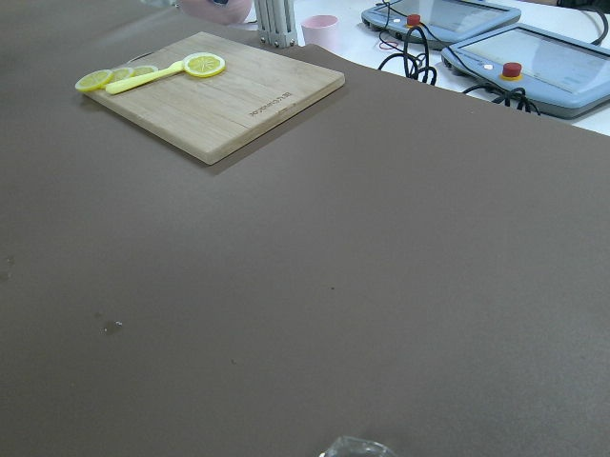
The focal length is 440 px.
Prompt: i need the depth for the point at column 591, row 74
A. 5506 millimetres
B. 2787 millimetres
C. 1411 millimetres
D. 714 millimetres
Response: D

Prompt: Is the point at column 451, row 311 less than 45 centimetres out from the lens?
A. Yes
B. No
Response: A

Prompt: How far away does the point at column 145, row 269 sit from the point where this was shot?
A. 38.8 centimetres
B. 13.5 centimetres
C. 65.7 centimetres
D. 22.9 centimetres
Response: A

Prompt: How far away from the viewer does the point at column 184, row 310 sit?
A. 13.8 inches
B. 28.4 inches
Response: A

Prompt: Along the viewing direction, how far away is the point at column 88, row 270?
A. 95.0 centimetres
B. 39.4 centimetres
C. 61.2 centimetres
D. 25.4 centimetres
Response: B

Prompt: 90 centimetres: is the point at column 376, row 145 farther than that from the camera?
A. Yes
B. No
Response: B

